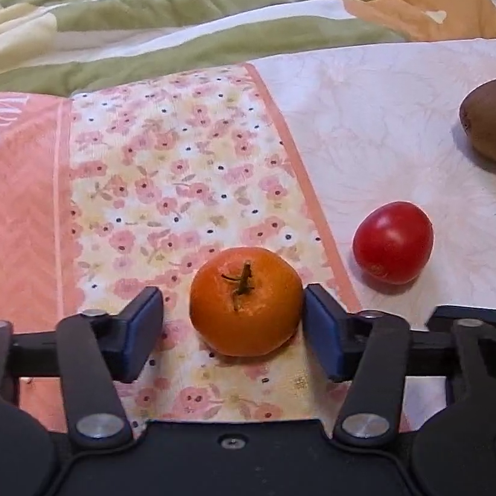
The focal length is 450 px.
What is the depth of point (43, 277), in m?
0.175
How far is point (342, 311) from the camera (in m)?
0.123
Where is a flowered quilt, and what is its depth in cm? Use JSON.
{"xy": [71, 0], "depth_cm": 66.2}
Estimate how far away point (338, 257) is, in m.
0.179
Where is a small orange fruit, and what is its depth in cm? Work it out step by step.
Position in the image: (245, 294)
Opposite edges: (246, 247), (246, 356)
Size in the image = 356 - 247 = 109 px
Real size ≈ 3.7 cm
Depth = focal length · real size / size in the image = 450 · 3.7 / 109 = 15.3 cm
